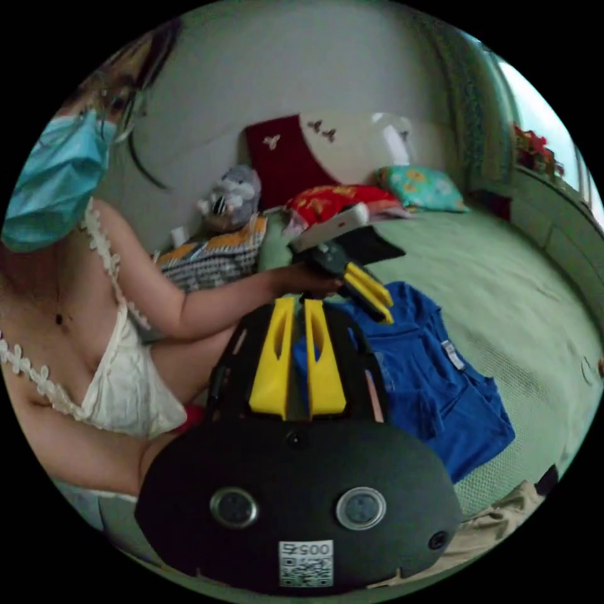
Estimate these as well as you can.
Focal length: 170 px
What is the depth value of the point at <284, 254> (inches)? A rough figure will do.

30

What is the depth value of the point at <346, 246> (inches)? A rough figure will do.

26

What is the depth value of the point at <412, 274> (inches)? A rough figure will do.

20

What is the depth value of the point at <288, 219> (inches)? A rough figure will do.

40

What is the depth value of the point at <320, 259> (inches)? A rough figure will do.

11

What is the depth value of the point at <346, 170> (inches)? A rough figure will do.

41

